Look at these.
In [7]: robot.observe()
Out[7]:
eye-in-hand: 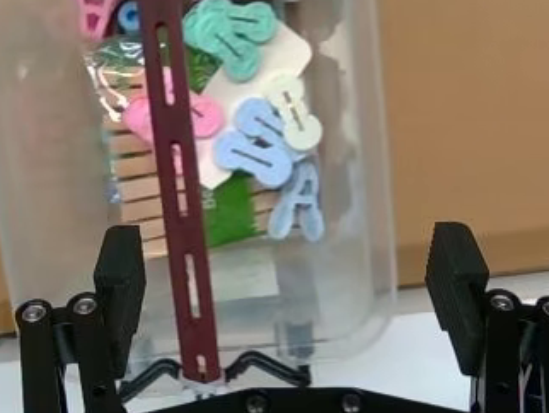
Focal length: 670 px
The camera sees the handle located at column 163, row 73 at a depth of 27.9 centimeters.
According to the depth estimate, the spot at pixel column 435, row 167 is 47.7 centimeters from the camera.
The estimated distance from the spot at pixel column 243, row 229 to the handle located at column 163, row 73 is 18.7 centimeters.
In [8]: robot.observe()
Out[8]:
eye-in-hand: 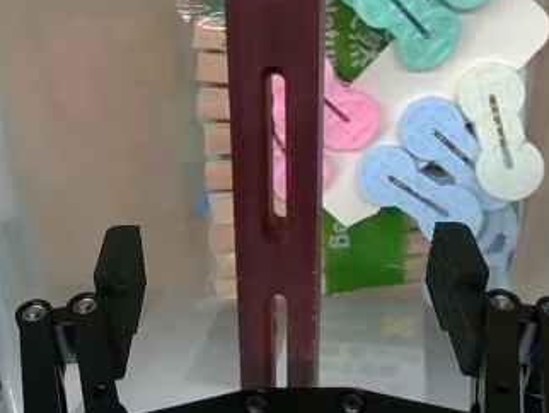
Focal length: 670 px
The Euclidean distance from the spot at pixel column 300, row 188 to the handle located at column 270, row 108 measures 1.7 centimeters.
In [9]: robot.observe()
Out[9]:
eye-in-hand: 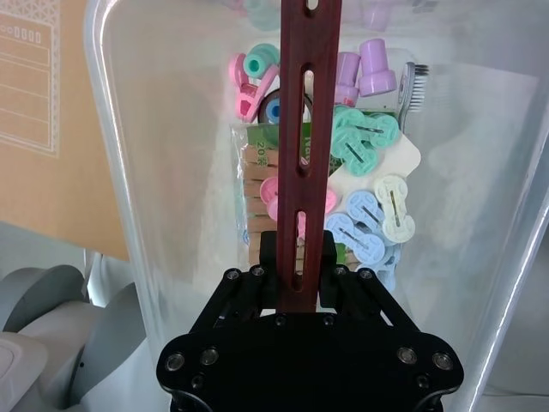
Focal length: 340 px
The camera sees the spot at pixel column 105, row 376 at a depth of 45.1 centimeters.
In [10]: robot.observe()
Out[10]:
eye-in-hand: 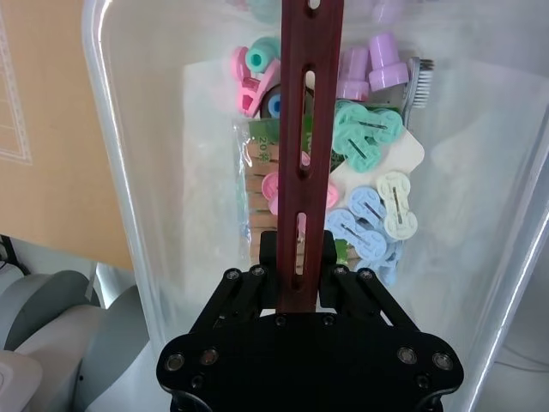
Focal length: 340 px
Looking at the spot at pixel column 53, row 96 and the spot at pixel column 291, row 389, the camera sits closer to the spot at pixel column 291, row 389.
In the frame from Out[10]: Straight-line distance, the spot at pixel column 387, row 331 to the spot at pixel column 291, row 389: 4.1 centimeters.
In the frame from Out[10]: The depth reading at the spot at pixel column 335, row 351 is 11.2 centimeters.
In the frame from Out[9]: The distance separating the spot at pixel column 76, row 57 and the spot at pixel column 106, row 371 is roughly 41.5 centimeters.
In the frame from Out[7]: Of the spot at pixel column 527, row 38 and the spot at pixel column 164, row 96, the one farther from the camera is the spot at pixel column 527, row 38.
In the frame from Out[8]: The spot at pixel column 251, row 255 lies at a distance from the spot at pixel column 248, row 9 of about 5.2 centimeters.
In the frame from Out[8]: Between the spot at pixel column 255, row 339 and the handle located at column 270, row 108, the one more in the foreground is the handle located at column 270, row 108.
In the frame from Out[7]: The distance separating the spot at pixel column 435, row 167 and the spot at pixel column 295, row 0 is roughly 15.3 centimeters.
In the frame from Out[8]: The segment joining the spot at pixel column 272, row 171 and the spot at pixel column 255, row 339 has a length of 4.8 centimeters.
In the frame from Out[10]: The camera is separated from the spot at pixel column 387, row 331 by 11.8 centimeters.
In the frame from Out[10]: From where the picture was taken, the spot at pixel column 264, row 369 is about 10.6 centimeters away.
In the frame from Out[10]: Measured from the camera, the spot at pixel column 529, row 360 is 91.2 centimeters away.
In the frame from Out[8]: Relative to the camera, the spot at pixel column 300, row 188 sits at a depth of 13.3 centimeters.
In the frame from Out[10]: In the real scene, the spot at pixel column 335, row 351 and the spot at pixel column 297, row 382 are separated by 1.8 centimeters, point to point.
